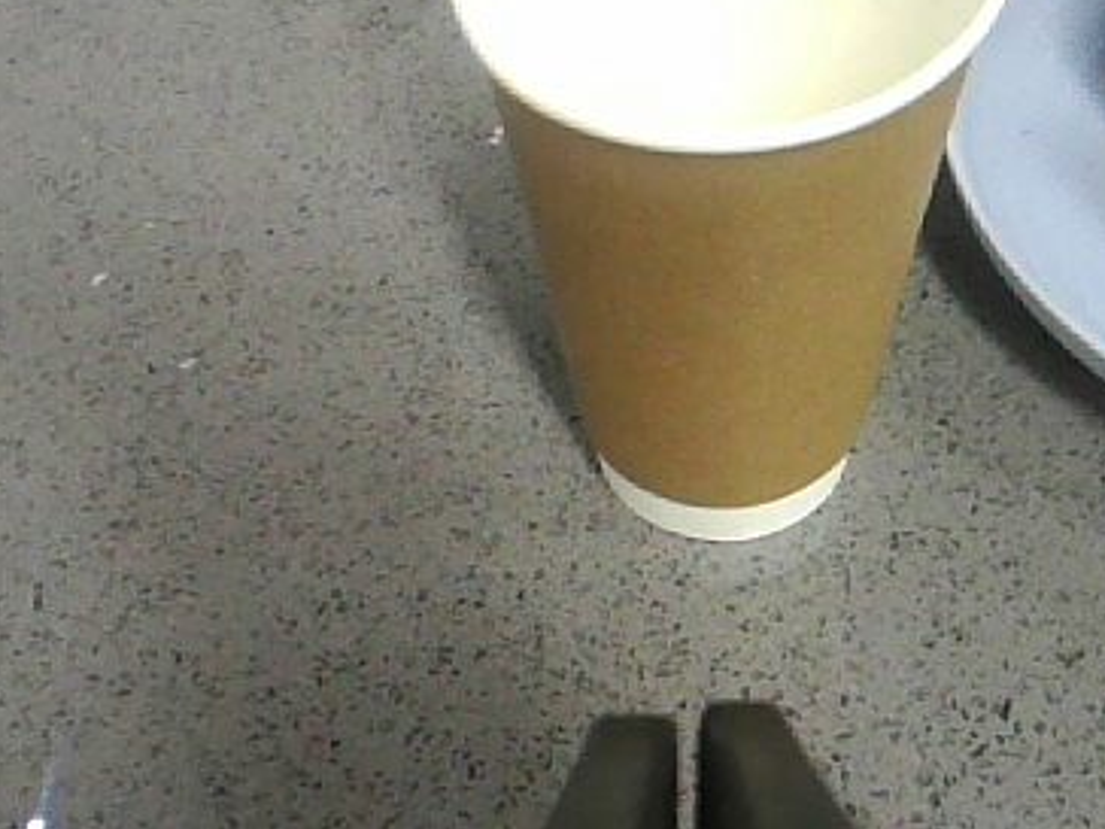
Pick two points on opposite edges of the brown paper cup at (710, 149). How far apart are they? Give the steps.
Real size: about 7.4 cm
Edge pixels: (493, 78), (919, 218)
Apparent size = sqrt((919 - 493)^2 + (218 - 78)^2) = 448 px
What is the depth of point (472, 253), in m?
0.371
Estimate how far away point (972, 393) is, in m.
0.340
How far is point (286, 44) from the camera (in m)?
0.423
